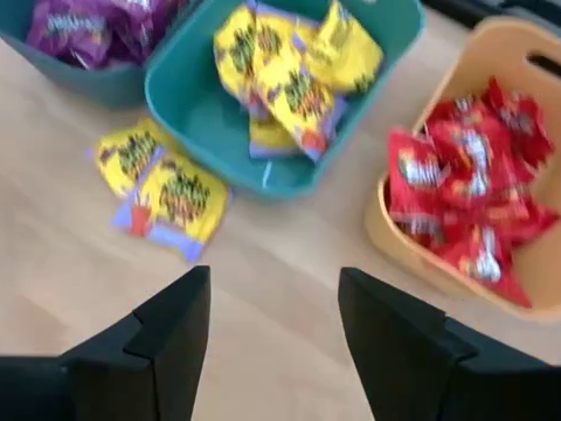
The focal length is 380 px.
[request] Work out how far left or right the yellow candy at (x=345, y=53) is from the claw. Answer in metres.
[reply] That's 0.078 metres right.
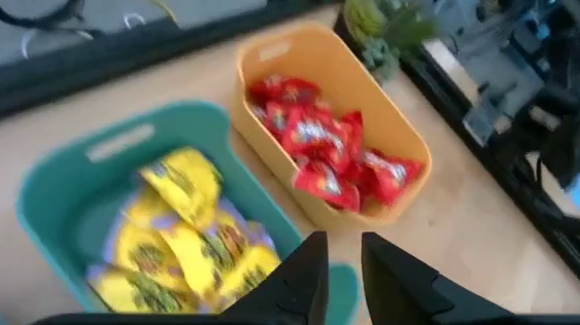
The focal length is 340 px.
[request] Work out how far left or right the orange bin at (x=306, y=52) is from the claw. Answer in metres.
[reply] That's 0.025 metres left.
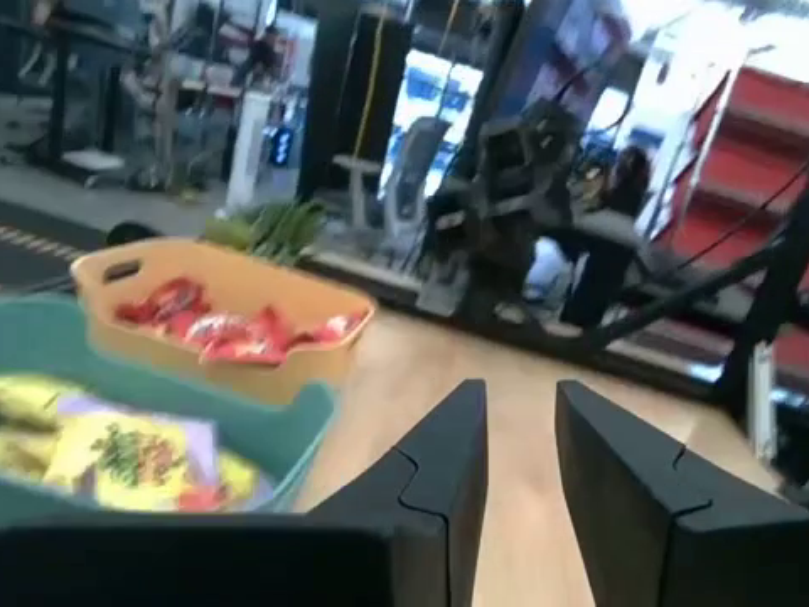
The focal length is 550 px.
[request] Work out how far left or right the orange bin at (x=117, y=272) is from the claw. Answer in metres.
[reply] That's 0.301 metres left.
